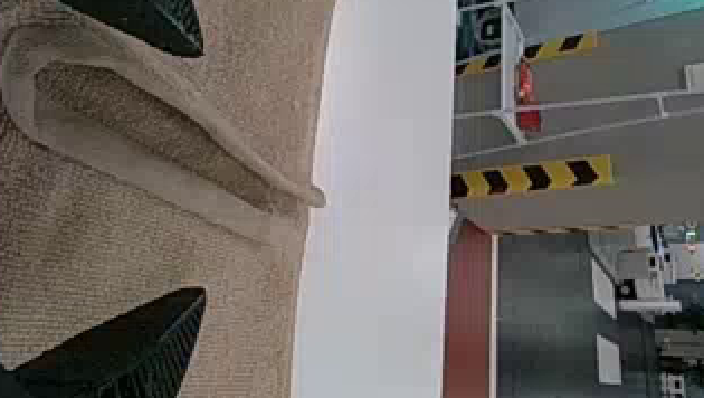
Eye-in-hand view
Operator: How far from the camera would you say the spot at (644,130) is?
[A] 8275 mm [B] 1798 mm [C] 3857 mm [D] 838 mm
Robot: [B]
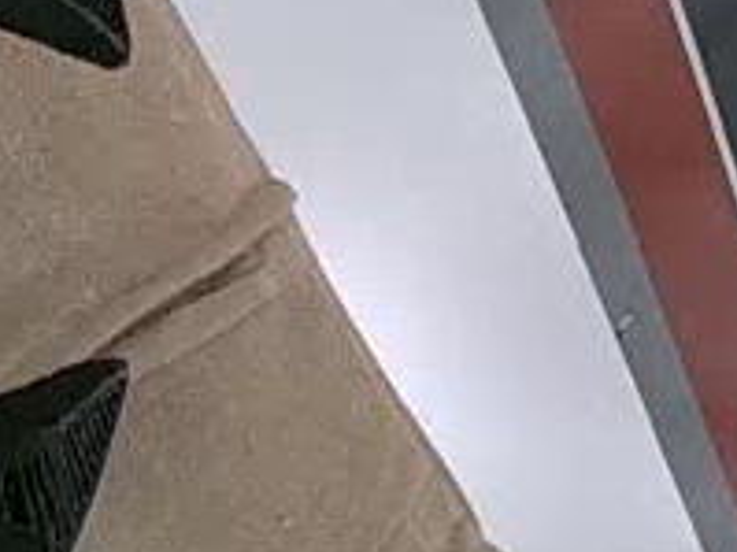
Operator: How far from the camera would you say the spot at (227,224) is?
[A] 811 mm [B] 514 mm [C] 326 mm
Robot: [C]
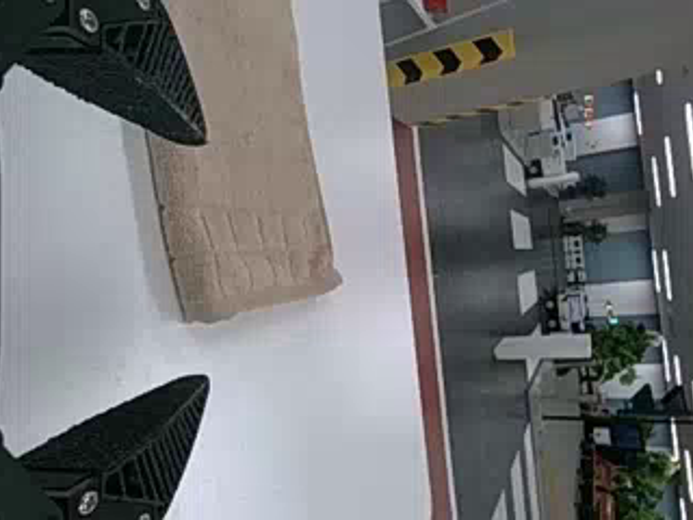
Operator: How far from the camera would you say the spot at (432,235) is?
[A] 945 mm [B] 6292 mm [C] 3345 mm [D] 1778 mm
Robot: [C]
